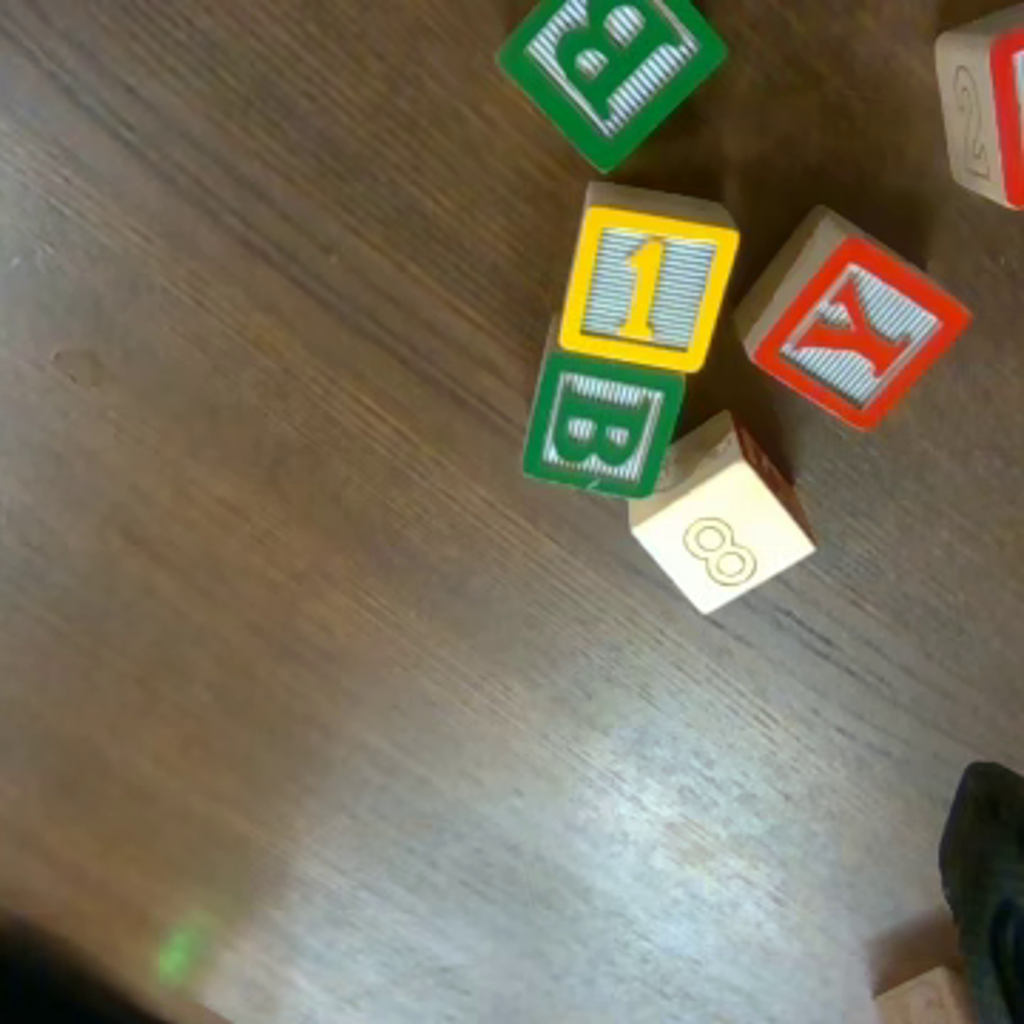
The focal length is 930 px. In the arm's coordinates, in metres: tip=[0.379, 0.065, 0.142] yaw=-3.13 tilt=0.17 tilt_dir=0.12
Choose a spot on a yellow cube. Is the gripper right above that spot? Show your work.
Yellow cube: pixel (655, 240)
Spot straight below the gripper: (523, 417)
Offset right in the picture ≈ 0.023 m
Offset up in the picture ≈ 0.040 m
Picture right, in the arm's axes = (cos(yaw), sin(yaw)) = (cos(-3.13), sin(-3.13)) = (-1.000, -0.012)
Picture up, in the arm's axes = (-sin(yaw), cos(yaw)) = (0.012, -1.000)
Move = offset right × picture right + offset up × picture up = 0.023 × (-1.000, -0.012) + 0.040 × (0.012, -1.000) = (-0.023, -0.040) m
New position = tip + move = (0.379, 0.065) + (-0.023, -0.040) = (0.356, 0.025) m
Distance to move = √((-0.023)² + (-0.040)²) = 0.046 m
Lined up (within 0.02 m)? 0.046 ≥ 0.02, so no
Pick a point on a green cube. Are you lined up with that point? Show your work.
Green cube: pixel (607, 402)
Spot straight below the gripper: (523, 417)
Offset right in the picture ≈ 0.017 m
Offset up in the picture ≈ 0.005 m
Picture right, in the arm's axes = (cos(yaw), sin(yaw)) = (cos(-3.13), sin(-3.13)) = (-1.000, -0.012)
Picture up, in the arm's axes = (-sin(yaw), cos(yaw)) = (0.012, -1.000)
Move = offset right × picture right + offset up × picture up = 0.017 × (-1.000, -0.012) + 0.005 × (0.012, -1.000) = (-0.017, -0.005) m
New position = tip + move = (0.379, 0.065) + (-0.017, -0.005) = (0.362, 0.060) m
Distance to move = √((-0.017)² + (-0.005)²) = 0.018 m
Lined up (within 0.02 m)? 0.018 < 0.02, so yes
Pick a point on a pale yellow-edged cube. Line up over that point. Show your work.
Pale yellow-edged cube: pixel (721, 527)
Spot straight below the gripper: (523, 417)
Offset right in the picture ≈ 0.045 m
Offset up in the picture ≈ -0.023 m
Picture right, in the arm's axes = (cos(yaw), sin(yaw)) = (cos(-3.13), sin(-3.13)) = (-1.000, -0.012)
Picture up, in the arm's axes = (-sin(yaw), cos(yaw)) = (0.012, -1.000)
Move = offset right × picture right + offset up × picture up = 0.045 × (-1.000, -0.012) + (-0.023) × (0.012, -1.000) = (-0.045, 0.022) m
New position = tip + move = (0.379, 0.065) + (-0.045, 0.022) = (0.334, 0.087) m
Distance to move = √((-0.045)² + 0.022²) = 0.050 m
Already lined up (within 0.02 m)? 0.050 ≥ 0.02, so no
